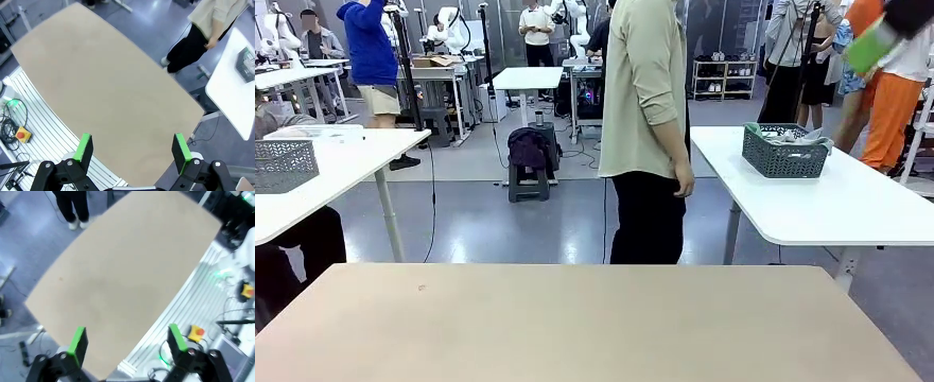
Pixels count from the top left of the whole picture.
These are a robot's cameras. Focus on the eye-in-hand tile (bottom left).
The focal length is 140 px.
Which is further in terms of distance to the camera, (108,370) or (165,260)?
(165,260)

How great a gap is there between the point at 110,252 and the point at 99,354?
50.9cm

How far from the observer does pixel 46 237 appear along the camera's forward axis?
5.672 ft

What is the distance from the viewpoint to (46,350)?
1493 mm

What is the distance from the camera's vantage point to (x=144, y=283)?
2.276ft

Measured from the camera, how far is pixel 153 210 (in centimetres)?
77.1

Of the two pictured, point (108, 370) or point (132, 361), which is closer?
point (108, 370)

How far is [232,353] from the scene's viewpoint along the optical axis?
702 millimetres

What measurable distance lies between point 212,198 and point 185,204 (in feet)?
5.180

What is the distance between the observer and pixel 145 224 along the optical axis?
2.466 ft

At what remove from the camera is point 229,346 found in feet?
2.328

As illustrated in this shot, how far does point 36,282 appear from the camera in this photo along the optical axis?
1620mm

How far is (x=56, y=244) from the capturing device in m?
1.702

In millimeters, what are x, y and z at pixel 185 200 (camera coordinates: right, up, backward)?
(399, 602, -793)

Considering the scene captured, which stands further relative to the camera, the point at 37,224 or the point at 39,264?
the point at 37,224

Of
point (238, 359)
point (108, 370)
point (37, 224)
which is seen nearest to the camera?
point (108, 370)

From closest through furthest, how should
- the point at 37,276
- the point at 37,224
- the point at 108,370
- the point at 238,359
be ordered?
the point at 108,370
the point at 238,359
the point at 37,276
the point at 37,224

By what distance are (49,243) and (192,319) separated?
1891 millimetres

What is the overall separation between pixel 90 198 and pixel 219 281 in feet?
6.691

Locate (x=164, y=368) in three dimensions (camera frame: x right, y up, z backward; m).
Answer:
(0.185, -0.387, -0.618)

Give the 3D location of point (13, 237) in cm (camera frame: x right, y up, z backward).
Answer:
(-186.7, 85.1, -175.9)

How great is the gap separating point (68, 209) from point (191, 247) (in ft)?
4.678

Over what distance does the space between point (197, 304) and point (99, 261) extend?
62.5 cm
